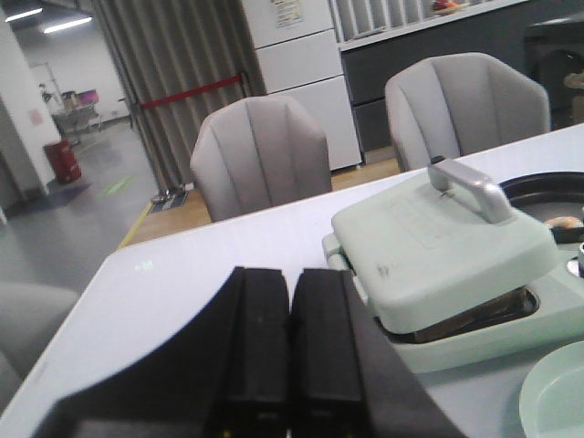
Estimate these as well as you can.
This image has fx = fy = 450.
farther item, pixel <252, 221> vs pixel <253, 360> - pixel <252, 221>
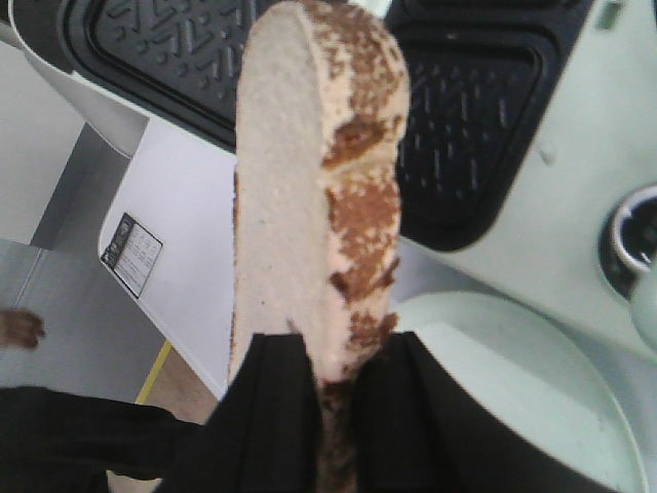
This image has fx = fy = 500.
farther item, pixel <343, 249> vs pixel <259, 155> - pixel <259, 155>
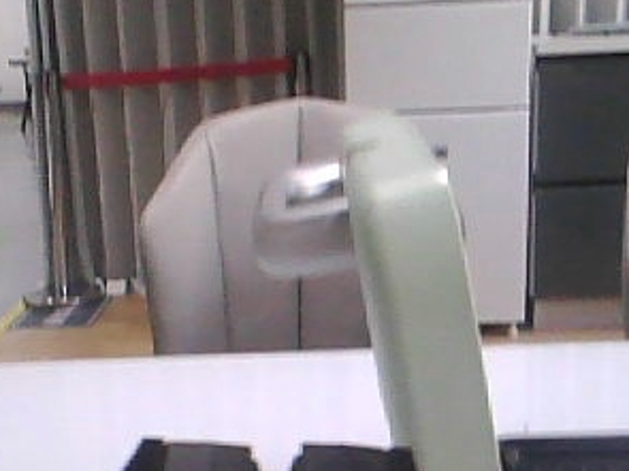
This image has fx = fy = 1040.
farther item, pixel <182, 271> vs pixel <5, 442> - pixel <182, 271>
